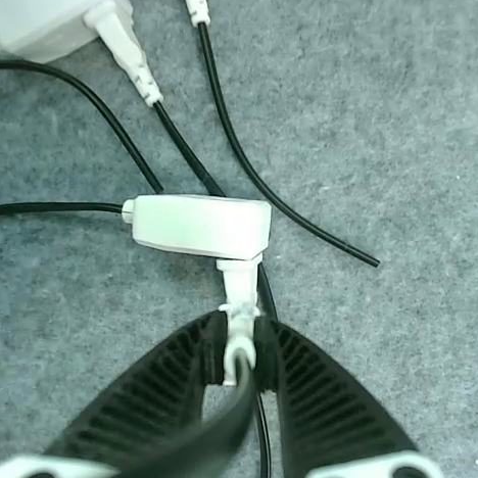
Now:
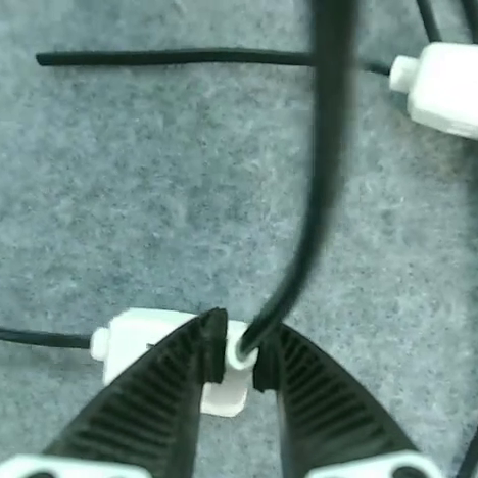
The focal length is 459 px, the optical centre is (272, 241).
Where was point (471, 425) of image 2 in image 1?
[258, 462]
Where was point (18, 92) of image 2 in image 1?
out of view
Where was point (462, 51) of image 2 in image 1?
[158, 200]
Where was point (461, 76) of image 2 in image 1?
[161, 218]
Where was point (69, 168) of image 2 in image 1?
out of view
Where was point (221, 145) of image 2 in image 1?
[17, 280]
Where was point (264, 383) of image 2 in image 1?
on the gripper
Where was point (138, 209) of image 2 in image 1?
out of view
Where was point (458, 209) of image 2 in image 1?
[211, 298]
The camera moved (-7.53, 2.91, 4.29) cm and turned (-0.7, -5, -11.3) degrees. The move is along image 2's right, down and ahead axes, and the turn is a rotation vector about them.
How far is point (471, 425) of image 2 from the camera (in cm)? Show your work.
Match in image 1: (258, 462)
Lens distortion: small
Corrected for the turn = (258, 462) rotated by (0.7, 5, 11.3) degrees = (256, 451)
Shift in x = 256 - 471 = -215 px
Pixels from centre = 256 - 272 = -16 px
Depth = (focal length * move right - pixels from centre * move ahead) / shift = (459 * (-7.53) - (-16) * 4.29) / (-215) = (-3456.27 - (-68.64)) / (-215) = -3387.63 / (-215) = 15.8 cm
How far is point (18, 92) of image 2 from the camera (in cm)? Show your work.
Match in image 1: out of view, so can't triangulate
Depth by eye ~ 17.9 cm
